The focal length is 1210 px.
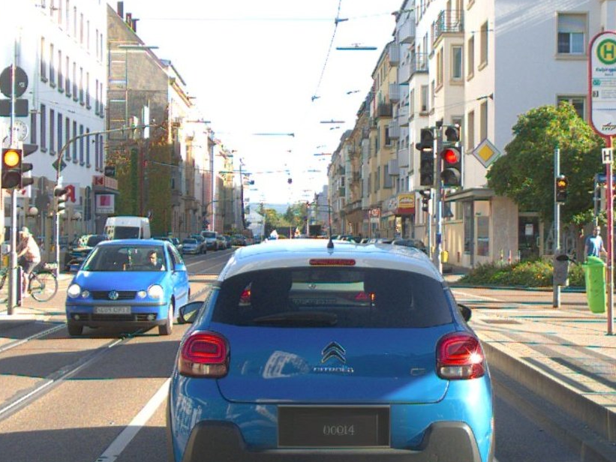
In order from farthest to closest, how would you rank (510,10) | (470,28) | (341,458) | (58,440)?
(470,28) > (510,10) > (58,440) > (341,458)

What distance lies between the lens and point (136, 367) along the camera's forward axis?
1432 cm

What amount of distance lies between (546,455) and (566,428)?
0.63 metres

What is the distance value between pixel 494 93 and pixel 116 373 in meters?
37.8

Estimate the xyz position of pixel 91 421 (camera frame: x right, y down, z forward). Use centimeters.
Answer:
(-178, 150, 1001)

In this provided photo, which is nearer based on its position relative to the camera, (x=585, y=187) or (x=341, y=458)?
(x=341, y=458)

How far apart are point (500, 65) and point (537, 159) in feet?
35.3

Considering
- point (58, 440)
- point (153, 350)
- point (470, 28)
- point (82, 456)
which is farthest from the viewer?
point (470, 28)

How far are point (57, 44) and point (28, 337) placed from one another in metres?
44.2

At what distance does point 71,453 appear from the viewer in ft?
28.3

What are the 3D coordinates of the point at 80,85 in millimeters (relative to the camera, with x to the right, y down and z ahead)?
(-12643, -7695, 67615)

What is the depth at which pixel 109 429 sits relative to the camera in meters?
9.69

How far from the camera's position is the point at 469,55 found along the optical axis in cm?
5645

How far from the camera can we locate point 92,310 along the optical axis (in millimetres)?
18646

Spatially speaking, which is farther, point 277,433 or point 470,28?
point 470,28

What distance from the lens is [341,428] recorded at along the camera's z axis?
19.0ft

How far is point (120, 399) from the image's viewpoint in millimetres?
11425

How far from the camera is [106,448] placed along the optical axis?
28.7 ft

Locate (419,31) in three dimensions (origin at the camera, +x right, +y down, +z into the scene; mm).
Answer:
(7287, -12427, 78990)

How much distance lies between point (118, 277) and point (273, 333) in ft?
43.7

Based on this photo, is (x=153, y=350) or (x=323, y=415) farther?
(x=153, y=350)

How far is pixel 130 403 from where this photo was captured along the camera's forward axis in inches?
436

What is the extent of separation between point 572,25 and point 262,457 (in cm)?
4605
